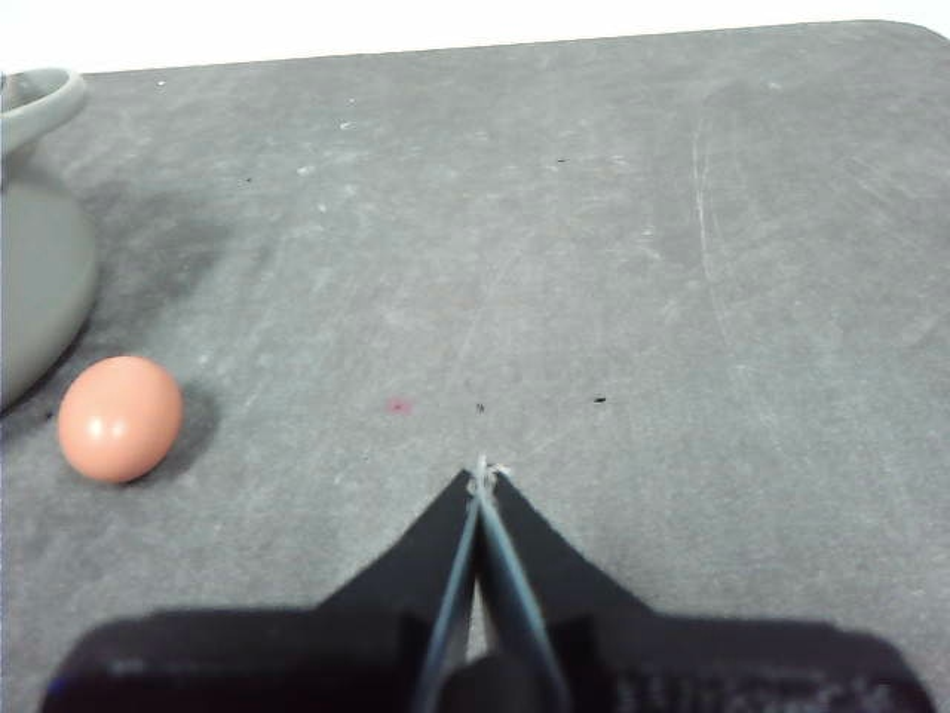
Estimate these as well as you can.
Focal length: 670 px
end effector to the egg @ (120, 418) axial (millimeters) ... 111
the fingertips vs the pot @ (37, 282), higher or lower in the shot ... lower
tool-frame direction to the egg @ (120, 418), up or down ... down
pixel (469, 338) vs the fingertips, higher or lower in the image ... higher
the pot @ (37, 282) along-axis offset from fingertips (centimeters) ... 16.7
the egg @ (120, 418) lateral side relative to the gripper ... left
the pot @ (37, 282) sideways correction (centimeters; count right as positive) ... -19.4
